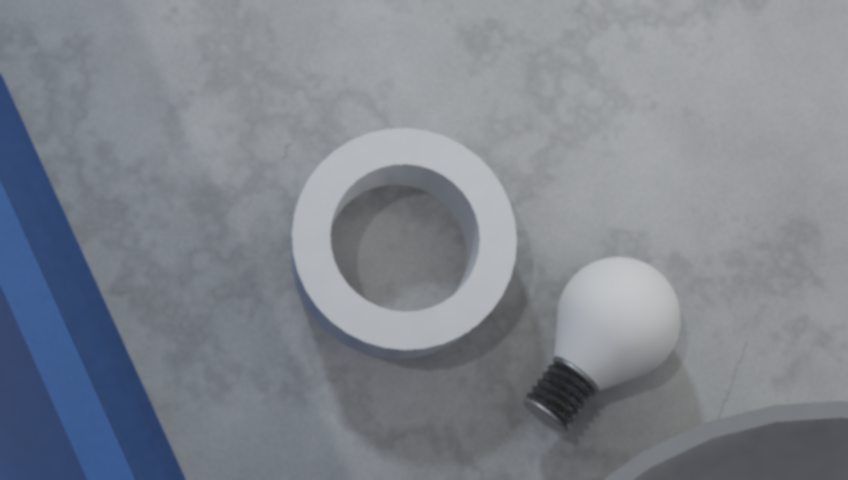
Compute the depth of the bulb @ x=605, y=336 in camera coordinates. (Unit: cm)
Around 27.4 cm
The bulb @ x=605, y=336 from the point at x=586, y=275, distance? (Unit: cm)
Around 1.5 cm
How far off is the point at x=345, y=168 from whoever took this picture? (Unit: cm)
Around 27.9 cm
What's the depth to the point at x=427, y=144? (Unit: cm)
Around 28.2 cm
What's the range from the camera to the point at x=398, y=461? (Unit: cm)
Around 28.8 cm
Estimate depth: the point at x=586, y=275. (Unit: cm)
Around 28.0 cm
Please tell me the depth of the point at x=684, y=209 as seen from the camera. (Unit: cm)
Around 30.7 cm
Depth reading at the point at x=763, y=479? (Unit: cm)
Around 26.7 cm
